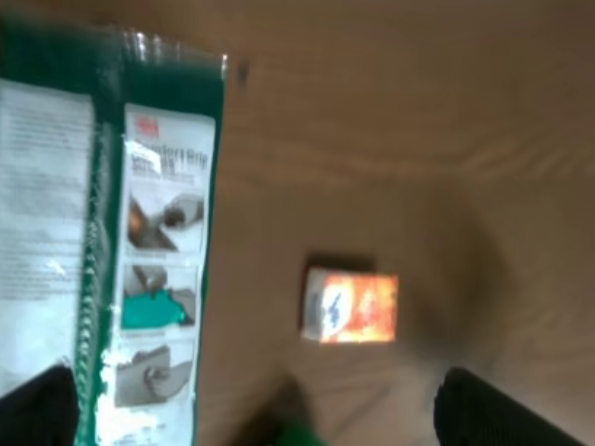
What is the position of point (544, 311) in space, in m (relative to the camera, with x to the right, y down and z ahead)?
(0.286, 0.103, 0.578)

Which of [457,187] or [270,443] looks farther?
[457,187]

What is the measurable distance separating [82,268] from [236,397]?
15.2cm

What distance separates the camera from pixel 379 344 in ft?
1.398

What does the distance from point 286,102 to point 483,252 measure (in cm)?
27.5

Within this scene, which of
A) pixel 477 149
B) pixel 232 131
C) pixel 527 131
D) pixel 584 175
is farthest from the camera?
pixel 584 175

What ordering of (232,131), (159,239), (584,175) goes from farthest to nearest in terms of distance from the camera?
(584,175) > (232,131) > (159,239)

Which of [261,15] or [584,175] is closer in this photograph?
[261,15]

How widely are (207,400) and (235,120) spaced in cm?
20.1

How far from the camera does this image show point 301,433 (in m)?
0.342

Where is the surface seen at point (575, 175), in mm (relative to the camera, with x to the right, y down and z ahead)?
(338, -58, 611)

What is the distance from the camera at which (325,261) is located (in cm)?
38.9

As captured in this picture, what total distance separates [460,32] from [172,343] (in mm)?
399

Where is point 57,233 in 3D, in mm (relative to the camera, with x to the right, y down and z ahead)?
(-136, 6, 256)

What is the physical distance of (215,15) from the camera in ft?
1.072

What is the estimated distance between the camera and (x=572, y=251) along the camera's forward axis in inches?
24.04

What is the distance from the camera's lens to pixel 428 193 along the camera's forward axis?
45.7cm

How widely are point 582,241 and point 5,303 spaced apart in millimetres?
639

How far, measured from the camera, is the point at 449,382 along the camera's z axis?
9.5 centimetres

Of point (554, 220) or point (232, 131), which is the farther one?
point (554, 220)

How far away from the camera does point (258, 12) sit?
347 mm

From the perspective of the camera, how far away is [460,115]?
1.577 ft

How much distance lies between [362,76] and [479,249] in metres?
0.223
